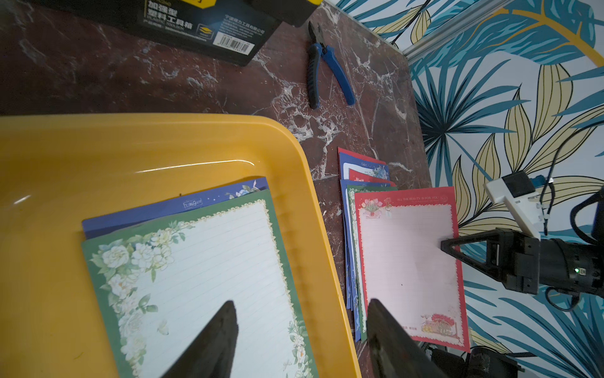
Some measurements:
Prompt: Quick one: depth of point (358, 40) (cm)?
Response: 49.5 cm.

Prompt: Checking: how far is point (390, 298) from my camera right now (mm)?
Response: 374 mm.

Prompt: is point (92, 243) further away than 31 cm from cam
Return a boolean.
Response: False

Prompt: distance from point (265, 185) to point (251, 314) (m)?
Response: 0.138 m.

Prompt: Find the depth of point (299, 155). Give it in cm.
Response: 22.9 cm.

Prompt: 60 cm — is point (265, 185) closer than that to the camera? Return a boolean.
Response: True

